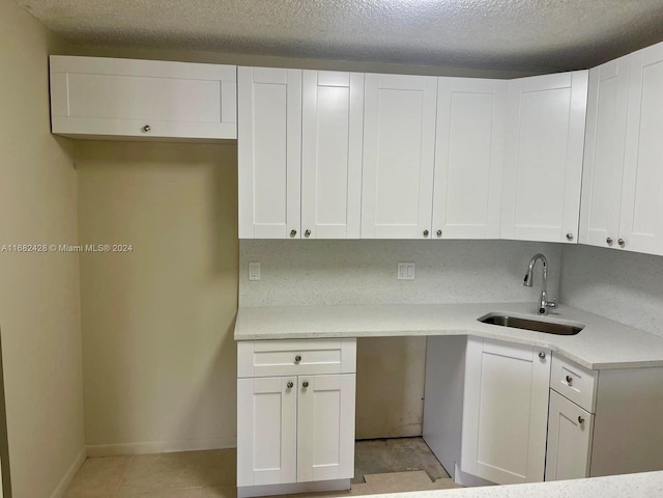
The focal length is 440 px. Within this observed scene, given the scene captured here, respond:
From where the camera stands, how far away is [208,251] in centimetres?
272

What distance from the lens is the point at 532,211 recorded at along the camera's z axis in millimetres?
2504

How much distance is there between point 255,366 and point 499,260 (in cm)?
176

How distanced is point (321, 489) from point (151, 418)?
1.17 m

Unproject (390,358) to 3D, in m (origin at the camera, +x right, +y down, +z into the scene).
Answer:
(0.39, 0.73, 2.96)

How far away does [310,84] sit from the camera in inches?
92.4

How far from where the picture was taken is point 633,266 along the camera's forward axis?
94.3 inches

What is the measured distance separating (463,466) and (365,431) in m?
0.74

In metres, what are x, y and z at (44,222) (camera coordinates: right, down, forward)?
(-1.41, -0.13, 2.17)

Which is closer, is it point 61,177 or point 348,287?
point 61,177

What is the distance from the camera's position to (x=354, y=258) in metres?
2.82

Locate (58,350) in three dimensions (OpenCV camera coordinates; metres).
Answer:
(-1.44, 0.53, 2.34)

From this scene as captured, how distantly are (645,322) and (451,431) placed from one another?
3.92 feet

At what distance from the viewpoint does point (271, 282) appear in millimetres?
2744

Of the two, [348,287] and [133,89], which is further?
[348,287]

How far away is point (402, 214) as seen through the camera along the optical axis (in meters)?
2.51

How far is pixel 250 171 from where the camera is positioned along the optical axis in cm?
235

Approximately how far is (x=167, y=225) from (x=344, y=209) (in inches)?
42.9

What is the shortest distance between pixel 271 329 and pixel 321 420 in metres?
0.55

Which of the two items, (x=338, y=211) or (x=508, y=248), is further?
(x=508, y=248)

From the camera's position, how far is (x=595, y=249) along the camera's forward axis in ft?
8.82
